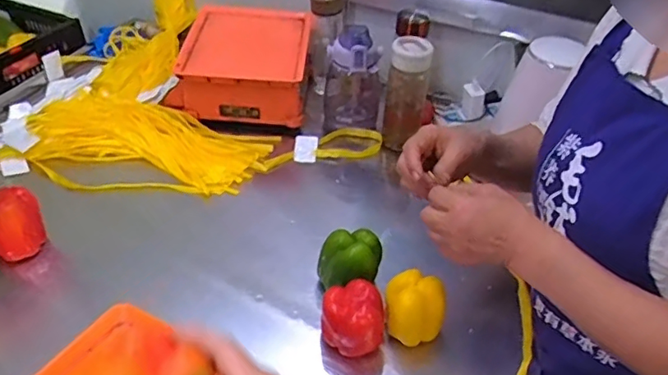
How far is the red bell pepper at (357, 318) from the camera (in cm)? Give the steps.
Edges: (354, 279), (354, 358)
True size ≈ 10.4 cm
Size in the image = 358 - 279 = 79 px
Focal length ≈ 540 px
Depth = focal length * true size / size in the image = 540 * 10.4 / 79 = 71.1 cm
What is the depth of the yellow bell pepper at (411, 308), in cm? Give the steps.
Edges: (415, 268), (415, 346)
True size ≈ 10.4 cm
Size in the image = 346 - 268 = 78 px
Depth = focal length * true size / size in the image = 540 * 10.4 / 78 = 72.0 cm
